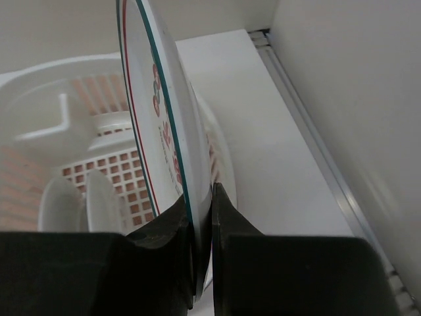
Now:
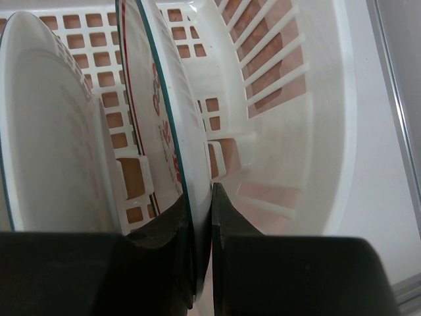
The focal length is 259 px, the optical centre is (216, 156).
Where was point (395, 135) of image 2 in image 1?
[331, 193]
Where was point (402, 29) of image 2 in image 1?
[321, 123]
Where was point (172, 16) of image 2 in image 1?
hidden
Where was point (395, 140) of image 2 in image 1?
[331, 197]
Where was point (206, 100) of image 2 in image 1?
hidden
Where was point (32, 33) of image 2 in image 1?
[95, 177]
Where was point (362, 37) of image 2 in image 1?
[291, 134]
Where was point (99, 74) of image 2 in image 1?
[126, 184]
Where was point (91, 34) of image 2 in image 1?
[122, 164]
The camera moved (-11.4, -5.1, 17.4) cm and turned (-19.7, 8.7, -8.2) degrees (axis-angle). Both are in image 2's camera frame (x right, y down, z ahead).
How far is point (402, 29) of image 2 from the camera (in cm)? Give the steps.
In image 1: (321, 123)
Lens distortion: small
With the camera's turn undone = (321, 123) rotated by (19.7, -8.7, 8.2) degrees = (295, 43)
Disparity in x = 295 - 402 = -107 px
Pixels from centre = 295 - 216 = 79 px
Depth = (focal length · move right - pixels from centre · move ahead) / disparity = (259 · (-11.4) - 79 · 17.4) / (-107) = (-2952.6 - 1374.6) / (-107) = -4327.2 / (-107) = 40.4 cm
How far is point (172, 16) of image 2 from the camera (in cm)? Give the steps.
In image 1: hidden, so can't triangulate
Depth by eye ≈ 29.4 cm
